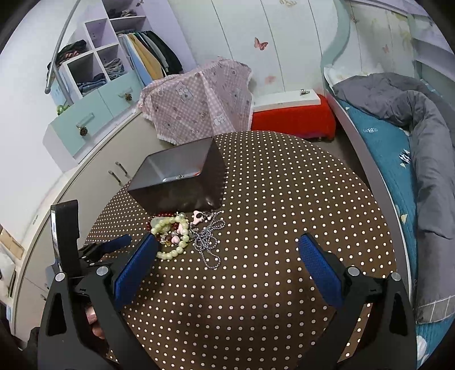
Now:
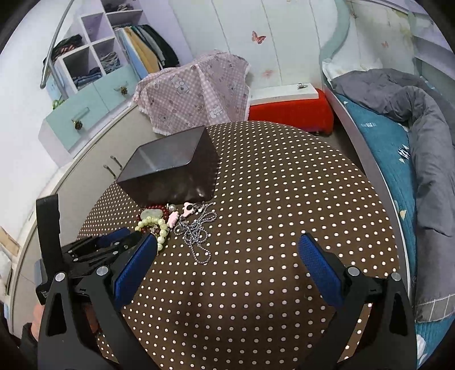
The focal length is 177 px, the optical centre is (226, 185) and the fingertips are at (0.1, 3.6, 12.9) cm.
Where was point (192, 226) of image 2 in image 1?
[202, 233]
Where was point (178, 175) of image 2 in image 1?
[187, 185]
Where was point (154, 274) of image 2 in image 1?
[166, 278]
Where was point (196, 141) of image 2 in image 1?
[206, 153]
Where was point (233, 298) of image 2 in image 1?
[241, 300]
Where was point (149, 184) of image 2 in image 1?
[159, 193]
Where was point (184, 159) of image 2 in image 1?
[194, 170]
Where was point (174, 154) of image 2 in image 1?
[183, 164]
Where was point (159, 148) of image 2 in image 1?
[168, 158]
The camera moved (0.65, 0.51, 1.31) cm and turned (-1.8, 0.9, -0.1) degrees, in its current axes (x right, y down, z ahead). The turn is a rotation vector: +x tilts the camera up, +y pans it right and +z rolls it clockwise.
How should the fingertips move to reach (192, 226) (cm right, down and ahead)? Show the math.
In image 1: (202, 233)
Lens distortion: small
Without the rotation = (202, 233) rotated by (1.8, -0.9, 0.1) degrees = (199, 227)
Disparity in x = 199 − 192 = 7 px, too small to triangulate
Depth ≈ 21.7 cm
Right of the camera ≈ -4.4 cm
Down from the camera ≈ 5.2 cm
Offset = (right, down, depth) − fingertips = (-4.4, 5.2, 21.7) − (0.1, 3.6, 12.9) = (-4.5, 1.6, 8.8) cm
Between the fingers? no
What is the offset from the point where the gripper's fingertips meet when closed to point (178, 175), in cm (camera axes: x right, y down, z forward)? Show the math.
In image 1: (187, 185)
Lens distortion: small
Without the rotation = (187, 185) rotated by (1.8, -0.9, 0.1) degrees = (184, 179)
Disparity in x = 184 − 178 = 6 px, too small to triangulate
Depth ≈ 20.8 cm
Right of the camera ≈ -5.9 cm
Down from the camera ≈ -1.2 cm
Offset = (right, down, depth) − fingertips = (-5.9, -1.2, 20.8) − (0.1, 3.6, 12.9) = (-6.0, -4.8, 7.9) cm
Between the fingers? no
